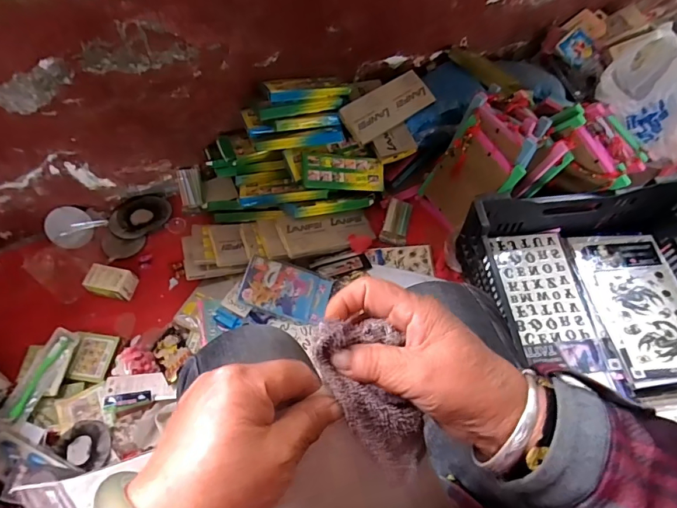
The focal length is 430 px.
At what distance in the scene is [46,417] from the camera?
2.549 feet

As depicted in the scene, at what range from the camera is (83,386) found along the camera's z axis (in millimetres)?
818

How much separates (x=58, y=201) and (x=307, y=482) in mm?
923

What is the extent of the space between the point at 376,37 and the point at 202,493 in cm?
95.8

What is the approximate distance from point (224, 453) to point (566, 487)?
0.180 meters

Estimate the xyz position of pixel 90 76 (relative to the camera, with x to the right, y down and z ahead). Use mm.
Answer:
(-429, -308, 749)

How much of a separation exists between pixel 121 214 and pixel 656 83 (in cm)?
119.3

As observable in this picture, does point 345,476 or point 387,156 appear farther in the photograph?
point 387,156

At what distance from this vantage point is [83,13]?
26.26 inches

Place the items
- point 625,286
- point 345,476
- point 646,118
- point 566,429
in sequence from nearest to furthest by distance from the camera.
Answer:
point 566,429, point 345,476, point 625,286, point 646,118

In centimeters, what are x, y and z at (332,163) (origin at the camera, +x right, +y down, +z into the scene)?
(-1.3, -19.0, 90.4)

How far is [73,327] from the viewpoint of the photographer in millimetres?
861

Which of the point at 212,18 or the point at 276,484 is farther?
the point at 212,18

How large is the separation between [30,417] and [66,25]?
66.6 cm

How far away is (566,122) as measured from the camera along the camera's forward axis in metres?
0.788

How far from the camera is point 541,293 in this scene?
820 mm

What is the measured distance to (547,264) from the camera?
84.8 cm

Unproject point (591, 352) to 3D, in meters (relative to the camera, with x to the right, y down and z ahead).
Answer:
(0.443, 0.172, 0.757)

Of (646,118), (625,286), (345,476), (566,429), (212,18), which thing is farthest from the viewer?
(646,118)

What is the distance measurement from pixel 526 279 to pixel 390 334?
2.192 ft

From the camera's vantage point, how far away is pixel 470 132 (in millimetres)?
845

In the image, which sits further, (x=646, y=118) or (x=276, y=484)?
(x=646, y=118)

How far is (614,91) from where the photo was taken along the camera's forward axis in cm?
99.1
